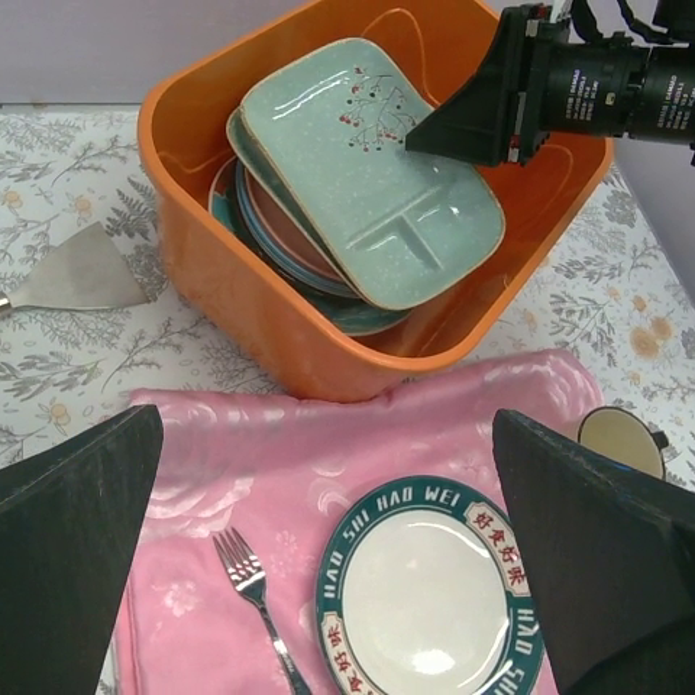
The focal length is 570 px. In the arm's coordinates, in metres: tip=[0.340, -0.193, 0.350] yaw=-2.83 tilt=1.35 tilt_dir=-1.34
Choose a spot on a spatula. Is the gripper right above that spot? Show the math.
Spatula: at (7, 297)
Spot straight below the gripper: (188, 558)
Error right in the picture ≈ -0.163 m
Error up in the picture ≈ 0.186 m
Picture right, in the arm's axes = (cos(yaw), sin(yaw)) = (cos(-2.83), sin(-2.83)) = (-0.952, -0.307)
Picture up, in the arm's axes = (-sin(yaw), cos(yaw)) = (0.307, -0.952)
Move = error right × picture right + error up × picture up = -0.163 × (-0.952, -0.307) + 0.186 × (0.307, -0.952) = (0.212, -0.127) m
New position = tip + move = (0.340, -0.193) + (0.212, -0.127) = (0.552, -0.320) m
Distance to move = √(0.212² + (-0.127)²) = 0.247 m
Lined up (within 0.02 m)? 0.247 ≥ 0.02, so no
